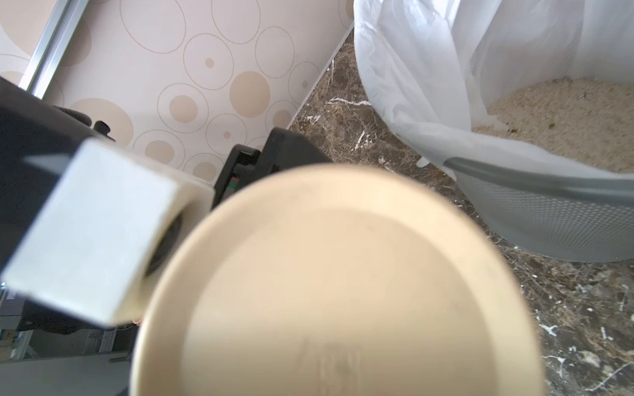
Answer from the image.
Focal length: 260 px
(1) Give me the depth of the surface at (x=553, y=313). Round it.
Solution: 27 centimetres
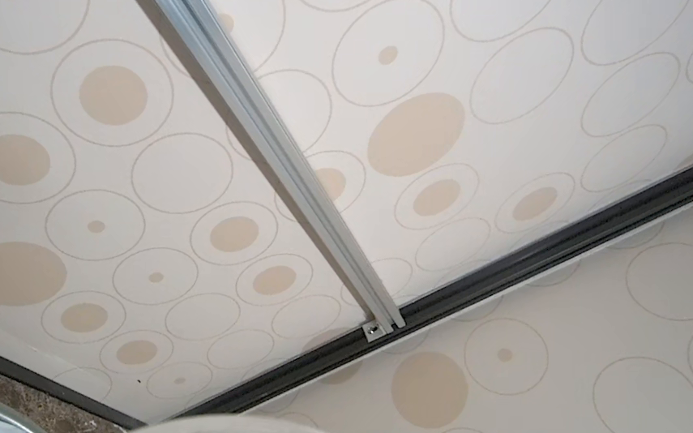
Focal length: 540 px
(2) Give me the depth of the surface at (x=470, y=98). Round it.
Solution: 61 centimetres
